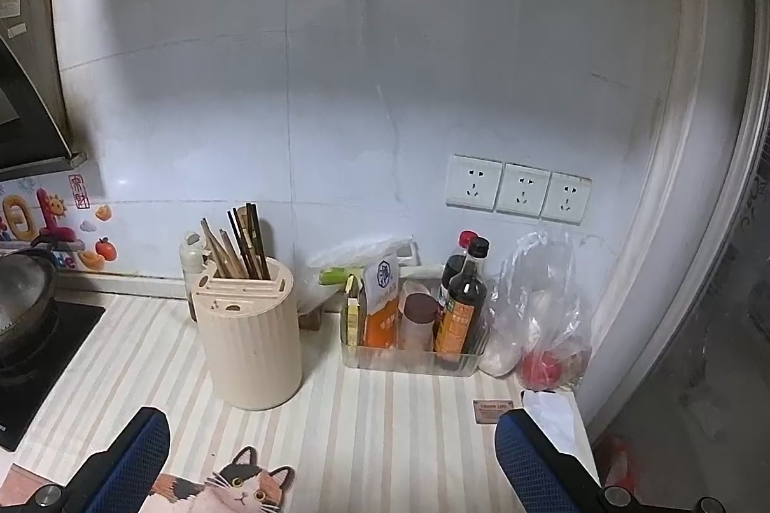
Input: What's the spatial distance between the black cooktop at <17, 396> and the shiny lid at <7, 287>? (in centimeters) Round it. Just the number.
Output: 21
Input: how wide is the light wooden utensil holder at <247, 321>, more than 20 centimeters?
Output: no
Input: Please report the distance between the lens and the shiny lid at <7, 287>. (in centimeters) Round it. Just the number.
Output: 58
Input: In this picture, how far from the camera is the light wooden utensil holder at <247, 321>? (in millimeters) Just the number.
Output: 477
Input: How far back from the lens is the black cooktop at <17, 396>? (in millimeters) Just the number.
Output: 554
